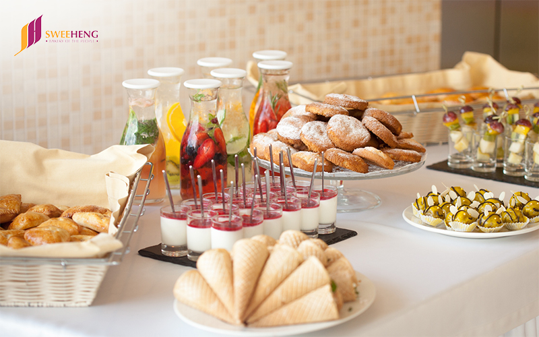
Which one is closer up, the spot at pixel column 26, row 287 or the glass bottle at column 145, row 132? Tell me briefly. The spot at pixel column 26, row 287 is in front.
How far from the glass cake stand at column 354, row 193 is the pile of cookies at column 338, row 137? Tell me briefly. About 0.7 ft, straight-line.
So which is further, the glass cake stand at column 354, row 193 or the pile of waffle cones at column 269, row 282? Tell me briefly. The farther one is the glass cake stand.
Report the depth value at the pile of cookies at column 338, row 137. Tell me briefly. 5.4 ft from the camera.
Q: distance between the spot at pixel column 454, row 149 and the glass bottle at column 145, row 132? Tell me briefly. That's roughly 2.5 ft.
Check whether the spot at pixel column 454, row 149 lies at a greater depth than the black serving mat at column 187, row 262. yes
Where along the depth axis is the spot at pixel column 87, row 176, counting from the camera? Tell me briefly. Its depth is about 5.4 ft.
